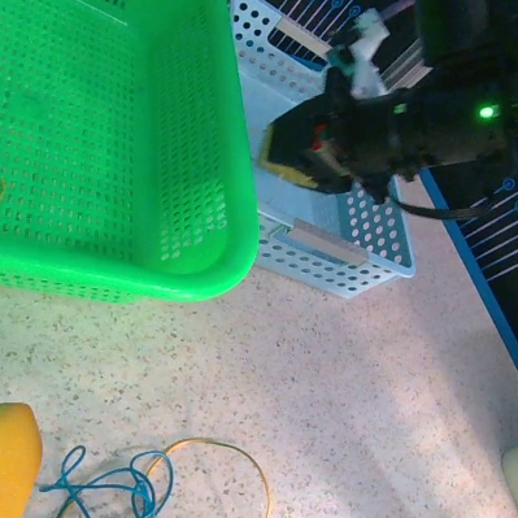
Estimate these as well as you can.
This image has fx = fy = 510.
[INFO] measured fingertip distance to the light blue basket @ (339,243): 32.1 cm
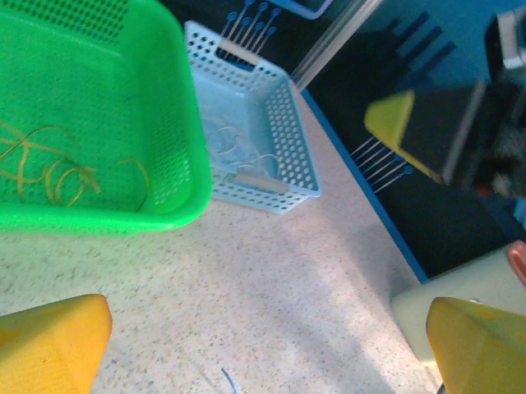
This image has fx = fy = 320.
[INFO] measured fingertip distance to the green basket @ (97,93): 43.5 cm
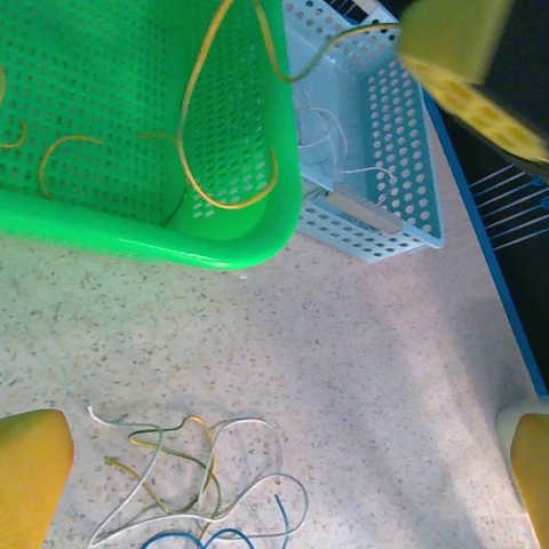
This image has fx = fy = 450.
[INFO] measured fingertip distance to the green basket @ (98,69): 32.3 cm
